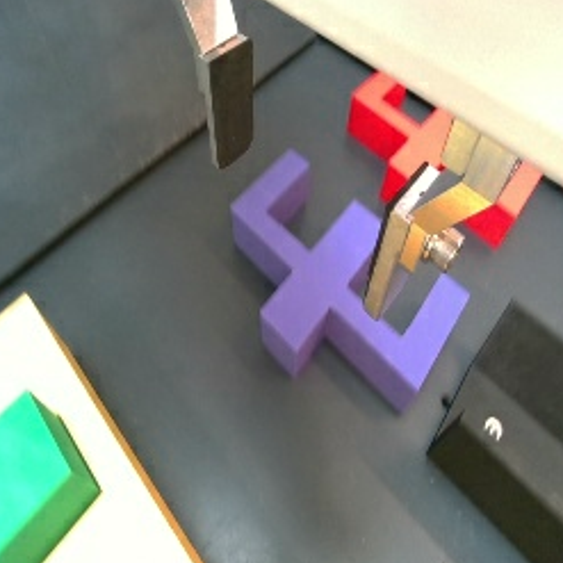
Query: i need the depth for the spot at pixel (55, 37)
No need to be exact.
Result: Approximately 26 centimeters.
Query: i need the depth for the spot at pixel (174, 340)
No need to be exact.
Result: Approximately 24 centimeters.
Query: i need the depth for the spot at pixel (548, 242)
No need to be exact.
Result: Approximately 29 centimeters.
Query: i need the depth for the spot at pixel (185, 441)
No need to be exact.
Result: Approximately 22 centimeters.
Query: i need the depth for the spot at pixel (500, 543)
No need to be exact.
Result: Approximately 20 centimeters.
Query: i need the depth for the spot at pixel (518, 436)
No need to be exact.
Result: Approximately 22 centimeters.
